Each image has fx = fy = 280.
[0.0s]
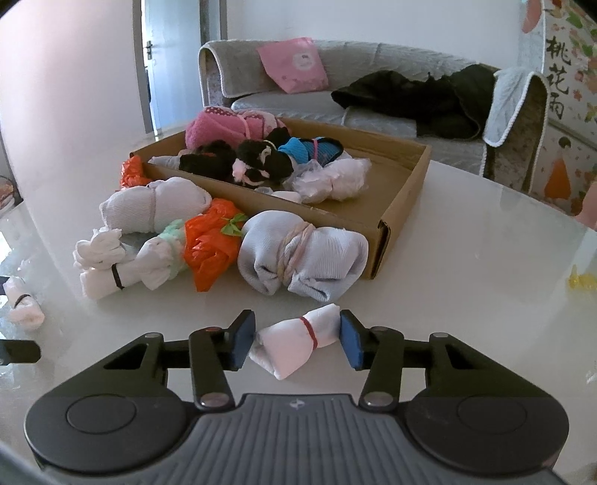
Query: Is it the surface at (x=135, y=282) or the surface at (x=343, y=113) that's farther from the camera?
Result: the surface at (x=343, y=113)
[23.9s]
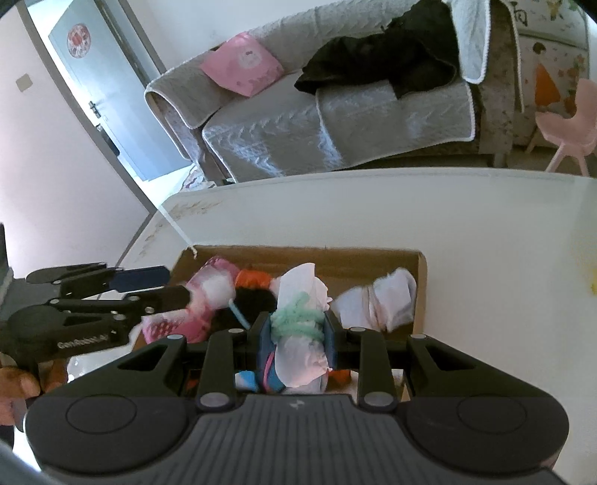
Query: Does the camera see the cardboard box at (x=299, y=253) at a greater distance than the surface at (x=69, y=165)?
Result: no
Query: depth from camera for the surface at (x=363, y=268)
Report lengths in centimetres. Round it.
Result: ~29cm
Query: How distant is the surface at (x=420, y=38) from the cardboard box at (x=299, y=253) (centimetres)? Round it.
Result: ~97cm
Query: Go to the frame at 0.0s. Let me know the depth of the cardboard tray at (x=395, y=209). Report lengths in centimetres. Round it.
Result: ~18cm
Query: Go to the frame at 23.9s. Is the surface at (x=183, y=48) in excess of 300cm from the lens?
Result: no
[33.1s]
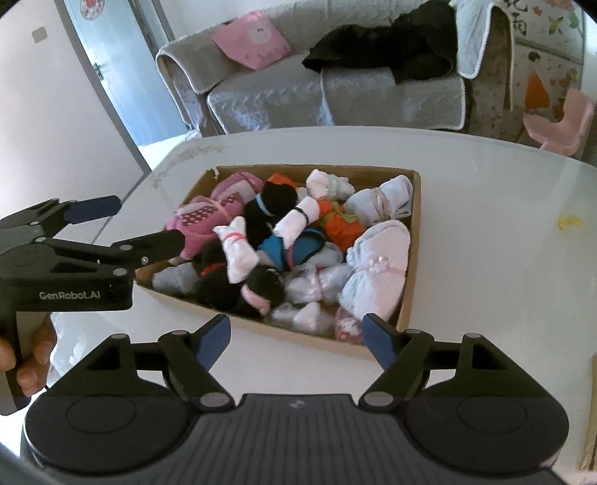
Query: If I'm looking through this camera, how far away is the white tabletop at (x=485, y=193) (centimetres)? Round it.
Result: ~33cm
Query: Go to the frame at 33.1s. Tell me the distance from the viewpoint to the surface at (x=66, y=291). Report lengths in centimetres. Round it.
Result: ~9cm
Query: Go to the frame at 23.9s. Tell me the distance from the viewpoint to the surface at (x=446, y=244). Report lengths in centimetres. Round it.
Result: ~30cm
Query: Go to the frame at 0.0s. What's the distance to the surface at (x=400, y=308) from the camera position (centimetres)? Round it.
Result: ~18cm
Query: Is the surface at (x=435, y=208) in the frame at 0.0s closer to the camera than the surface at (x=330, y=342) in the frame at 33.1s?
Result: no
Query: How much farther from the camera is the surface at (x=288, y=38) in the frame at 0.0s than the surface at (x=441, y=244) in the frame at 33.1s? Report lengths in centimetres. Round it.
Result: 116cm
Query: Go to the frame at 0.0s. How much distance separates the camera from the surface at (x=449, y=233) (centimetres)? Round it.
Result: ~25cm
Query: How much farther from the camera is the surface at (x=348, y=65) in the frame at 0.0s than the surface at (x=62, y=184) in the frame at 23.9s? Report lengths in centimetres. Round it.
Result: 28cm
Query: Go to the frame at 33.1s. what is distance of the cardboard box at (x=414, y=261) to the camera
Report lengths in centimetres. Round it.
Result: ~24cm
